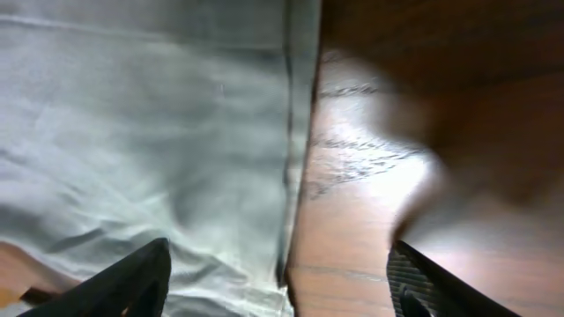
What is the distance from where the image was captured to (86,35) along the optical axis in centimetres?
8.9

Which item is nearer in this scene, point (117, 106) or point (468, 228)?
point (468, 228)

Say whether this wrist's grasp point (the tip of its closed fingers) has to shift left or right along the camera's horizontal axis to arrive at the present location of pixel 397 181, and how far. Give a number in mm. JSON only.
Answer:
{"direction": "right", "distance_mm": 34}

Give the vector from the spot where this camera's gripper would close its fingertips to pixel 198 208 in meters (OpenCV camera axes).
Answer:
(-0.033, -0.014, 0.025)

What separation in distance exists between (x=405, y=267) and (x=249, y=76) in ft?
0.232

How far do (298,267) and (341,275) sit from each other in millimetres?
19

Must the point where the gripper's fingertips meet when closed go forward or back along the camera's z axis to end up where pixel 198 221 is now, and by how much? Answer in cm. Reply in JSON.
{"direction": "forward", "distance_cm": 3.0}

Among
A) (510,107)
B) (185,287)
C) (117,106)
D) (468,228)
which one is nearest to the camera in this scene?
(510,107)

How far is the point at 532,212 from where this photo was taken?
0.234 feet

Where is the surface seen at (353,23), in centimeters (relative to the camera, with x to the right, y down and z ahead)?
(1.6, -2.9, 6.1)

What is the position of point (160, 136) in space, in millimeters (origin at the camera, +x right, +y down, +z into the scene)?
(-43, -8, 104)

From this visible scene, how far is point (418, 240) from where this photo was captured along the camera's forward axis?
9.1cm

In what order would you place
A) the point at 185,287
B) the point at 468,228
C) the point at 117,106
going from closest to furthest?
the point at 468,228 → the point at 117,106 → the point at 185,287

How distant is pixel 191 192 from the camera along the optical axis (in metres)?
0.115

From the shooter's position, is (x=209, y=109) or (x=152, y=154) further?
(x=152, y=154)

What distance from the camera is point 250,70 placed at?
78 millimetres

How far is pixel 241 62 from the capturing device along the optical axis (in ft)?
0.253

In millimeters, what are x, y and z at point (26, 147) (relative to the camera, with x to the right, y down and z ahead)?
(-130, -5, 145)

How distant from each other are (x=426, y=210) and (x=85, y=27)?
118 millimetres

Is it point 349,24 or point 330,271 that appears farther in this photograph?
point 330,271

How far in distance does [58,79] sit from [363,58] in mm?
110

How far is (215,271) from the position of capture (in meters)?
0.146

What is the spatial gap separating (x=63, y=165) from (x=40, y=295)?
498 millimetres

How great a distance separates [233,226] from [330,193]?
0.157ft

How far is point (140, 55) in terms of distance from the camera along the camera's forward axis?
87mm

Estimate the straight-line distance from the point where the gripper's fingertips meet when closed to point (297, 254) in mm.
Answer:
28

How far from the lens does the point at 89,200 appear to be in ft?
0.498
